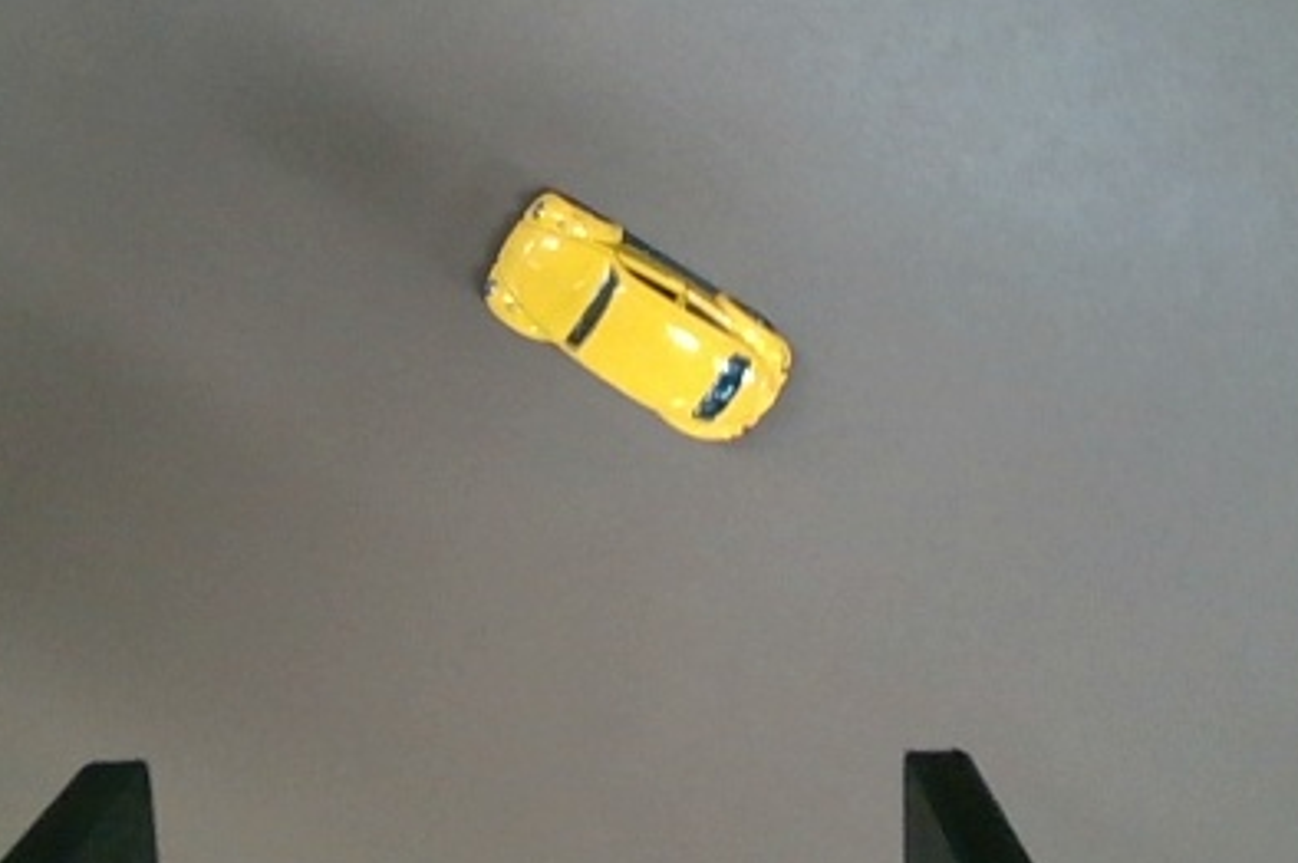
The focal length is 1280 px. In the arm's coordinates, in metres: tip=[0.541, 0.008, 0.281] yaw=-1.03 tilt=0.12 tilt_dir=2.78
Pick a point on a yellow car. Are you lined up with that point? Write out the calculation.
Yellow car: at (578, 284)
Going straight down, the gripper lands at: (650, 352)
Offset right in the picture ≈ -0.023 m
Offset up in the picture ≈ 0.021 m
Picture right, in the arm's axes = (cos(yaw), sin(yaw)) = (cos(-1.03), sin(-1.03)) = (0.515, -0.857)
Picture up, in the arm's axes = (-sin(yaw), cos(yaw)) = (0.857, 0.515)
Move = offset right × picture right + offset up × picture up = -0.023 × (0.515, -0.857) + 0.021 × (0.857, 0.515) = (0.006, 0.031) m
Target = tip + move = (0.541, 0.008) + (0.006, 0.031) = (0.547, 0.039) m
Distance to move = √(0.006² + 0.031²) = 0.032 m
Lined up (within 0.02 m)? 0.032 ≥ 0.02, so no
